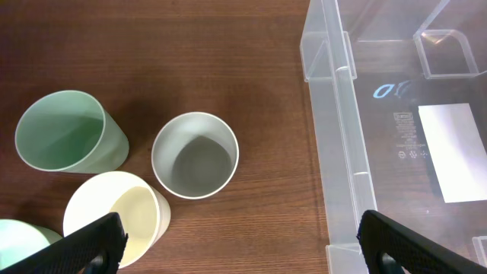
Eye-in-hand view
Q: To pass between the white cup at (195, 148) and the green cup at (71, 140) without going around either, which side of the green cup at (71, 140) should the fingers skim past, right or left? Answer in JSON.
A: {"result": "right"}
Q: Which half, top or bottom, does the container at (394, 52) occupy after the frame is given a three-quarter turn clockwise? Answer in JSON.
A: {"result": "top"}
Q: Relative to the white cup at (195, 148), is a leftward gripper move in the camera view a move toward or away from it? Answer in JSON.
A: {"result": "toward"}
